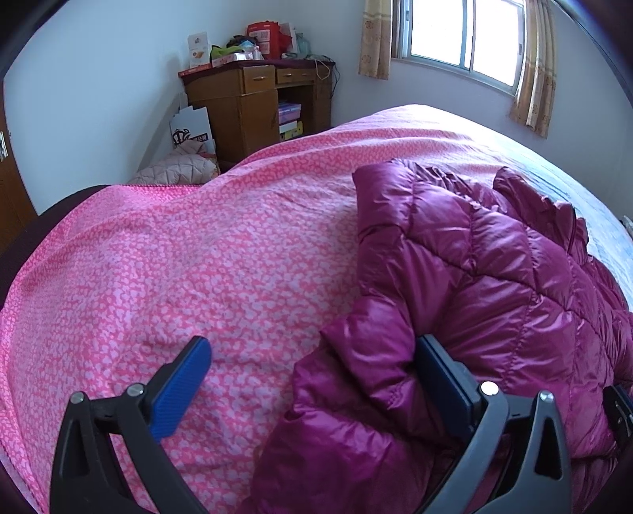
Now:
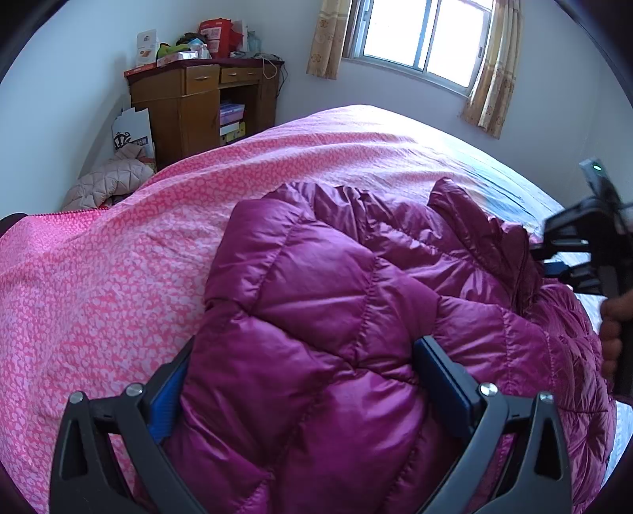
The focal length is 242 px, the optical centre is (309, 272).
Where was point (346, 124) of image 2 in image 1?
[411, 122]
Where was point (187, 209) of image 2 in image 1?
[306, 177]
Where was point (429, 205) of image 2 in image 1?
[494, 188]
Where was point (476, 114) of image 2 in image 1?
[524, 114]
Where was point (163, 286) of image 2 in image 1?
[300, 229]
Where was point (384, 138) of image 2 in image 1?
[447, 135]
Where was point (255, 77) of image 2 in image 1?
[309, 78]
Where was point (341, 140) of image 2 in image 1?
[413, 135]
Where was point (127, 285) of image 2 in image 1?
[262, 228]
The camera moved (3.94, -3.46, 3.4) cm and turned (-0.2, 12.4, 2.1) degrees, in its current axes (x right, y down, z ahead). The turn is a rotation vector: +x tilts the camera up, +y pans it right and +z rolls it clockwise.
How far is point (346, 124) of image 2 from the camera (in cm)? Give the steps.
In image 1: (411, 122)
Lens distortion: too large to triangulate
Depth by eye ~ 42.9 cm
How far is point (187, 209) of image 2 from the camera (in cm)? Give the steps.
In image 1: (306, 177)
Lens distortion: too large to triangulate
Depth by eye ~ 15.2 cm
